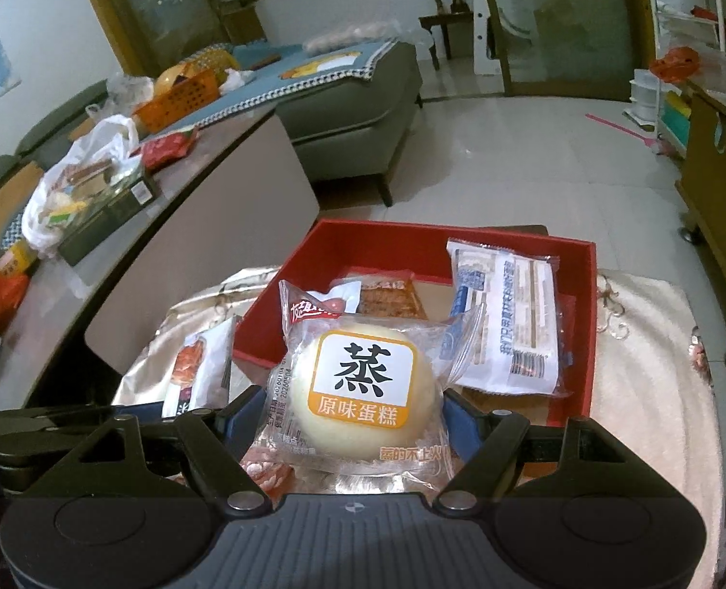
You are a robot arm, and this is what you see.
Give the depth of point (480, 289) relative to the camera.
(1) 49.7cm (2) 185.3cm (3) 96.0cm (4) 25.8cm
(4)

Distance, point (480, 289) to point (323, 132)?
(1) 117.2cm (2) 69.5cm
(2)

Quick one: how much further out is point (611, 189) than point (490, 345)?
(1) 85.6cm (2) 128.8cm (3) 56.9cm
(3)

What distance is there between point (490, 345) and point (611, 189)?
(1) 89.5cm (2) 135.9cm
(1)

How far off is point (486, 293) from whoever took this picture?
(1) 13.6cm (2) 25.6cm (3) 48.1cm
(2)

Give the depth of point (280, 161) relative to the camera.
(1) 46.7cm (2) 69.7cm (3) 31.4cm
(2)

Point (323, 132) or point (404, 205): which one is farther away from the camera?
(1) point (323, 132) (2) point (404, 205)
(2)

